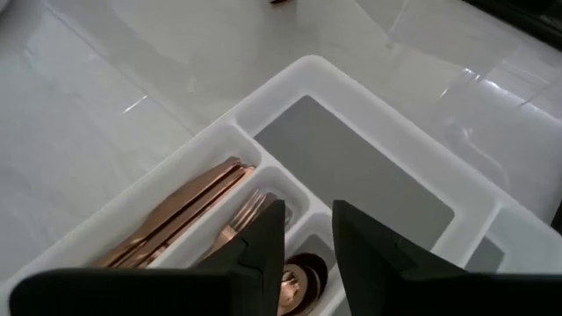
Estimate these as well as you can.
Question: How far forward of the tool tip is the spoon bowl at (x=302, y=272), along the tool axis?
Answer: 8.7 centimetres

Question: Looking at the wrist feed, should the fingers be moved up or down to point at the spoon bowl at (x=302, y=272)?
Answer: down

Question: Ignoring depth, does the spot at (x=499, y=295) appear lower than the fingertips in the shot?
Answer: yes

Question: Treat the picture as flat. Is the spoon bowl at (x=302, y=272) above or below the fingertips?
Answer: below

